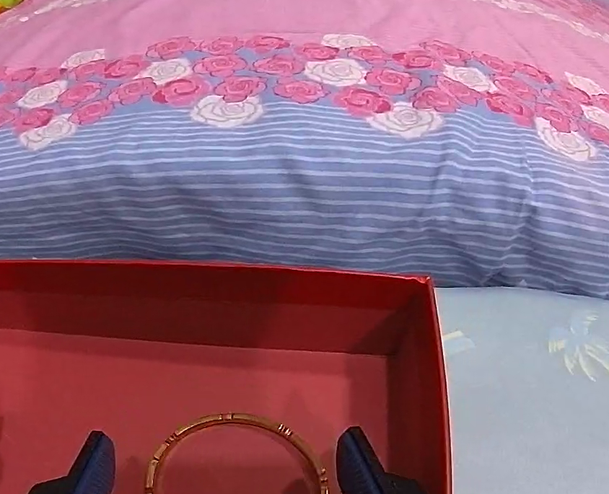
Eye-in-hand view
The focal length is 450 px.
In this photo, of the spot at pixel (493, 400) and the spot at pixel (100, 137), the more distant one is the spot at pixel (100, 137).
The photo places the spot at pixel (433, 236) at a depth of 20.6 cm.
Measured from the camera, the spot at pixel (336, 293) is 14.3 cm away.
